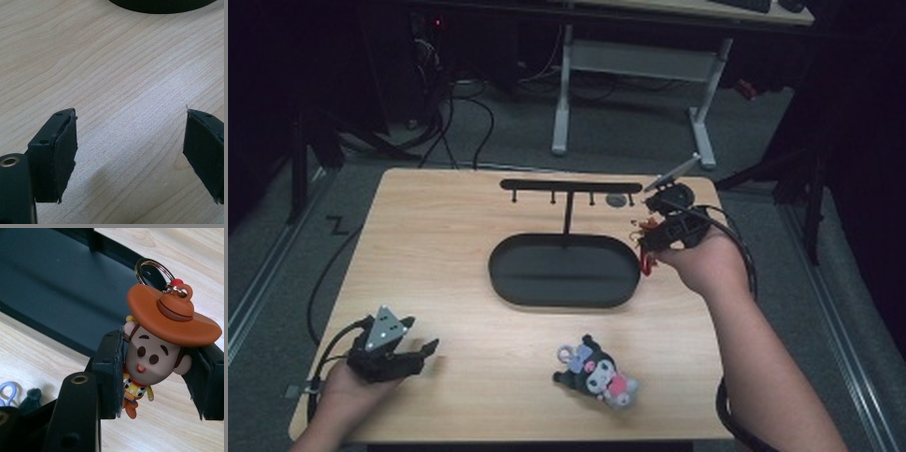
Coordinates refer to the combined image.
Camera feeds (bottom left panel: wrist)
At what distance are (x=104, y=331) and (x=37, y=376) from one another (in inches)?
4.32

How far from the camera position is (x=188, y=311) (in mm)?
84

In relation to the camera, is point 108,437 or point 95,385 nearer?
point 95,385

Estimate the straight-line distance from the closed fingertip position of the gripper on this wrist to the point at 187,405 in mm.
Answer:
201

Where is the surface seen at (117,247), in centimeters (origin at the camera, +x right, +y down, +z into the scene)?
(0.8, -13.1, 28.9)

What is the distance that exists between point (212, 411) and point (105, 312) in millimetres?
234

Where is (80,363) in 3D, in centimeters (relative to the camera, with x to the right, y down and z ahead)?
(-4.2, 3.3, 28.8)

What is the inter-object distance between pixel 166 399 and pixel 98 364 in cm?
22.9

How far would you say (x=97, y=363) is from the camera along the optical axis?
0.074 metres

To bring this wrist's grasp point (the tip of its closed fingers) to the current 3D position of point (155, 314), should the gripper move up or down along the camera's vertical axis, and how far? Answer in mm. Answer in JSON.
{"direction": "up", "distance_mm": 17}

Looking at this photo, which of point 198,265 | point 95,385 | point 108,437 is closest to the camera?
point 95,385

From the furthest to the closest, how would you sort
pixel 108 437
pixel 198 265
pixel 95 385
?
pixel 198 265 > pixel 108 437 > pixel 95 385

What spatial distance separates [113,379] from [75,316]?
0.231 m

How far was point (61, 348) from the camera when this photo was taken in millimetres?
292

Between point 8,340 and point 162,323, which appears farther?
point 8,340

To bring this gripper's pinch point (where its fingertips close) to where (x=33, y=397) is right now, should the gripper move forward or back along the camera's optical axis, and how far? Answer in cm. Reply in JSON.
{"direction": "forward", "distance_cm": 14.9}

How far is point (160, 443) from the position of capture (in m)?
0.269

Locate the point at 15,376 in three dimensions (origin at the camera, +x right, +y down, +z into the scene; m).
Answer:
(-0.129, 0.050, 0.291)

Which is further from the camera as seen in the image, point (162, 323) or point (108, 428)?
point (108, 428)

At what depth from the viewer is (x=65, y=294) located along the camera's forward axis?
299 mm

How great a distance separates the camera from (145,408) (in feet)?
0.905

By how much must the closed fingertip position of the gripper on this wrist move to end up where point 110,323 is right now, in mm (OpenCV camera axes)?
(-24, -30, 181)

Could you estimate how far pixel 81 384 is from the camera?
0.228 ft

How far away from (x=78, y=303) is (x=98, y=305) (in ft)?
0.091

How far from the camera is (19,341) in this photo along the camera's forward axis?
29.7cm

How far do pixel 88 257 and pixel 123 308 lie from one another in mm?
93

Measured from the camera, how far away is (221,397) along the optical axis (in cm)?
7.2
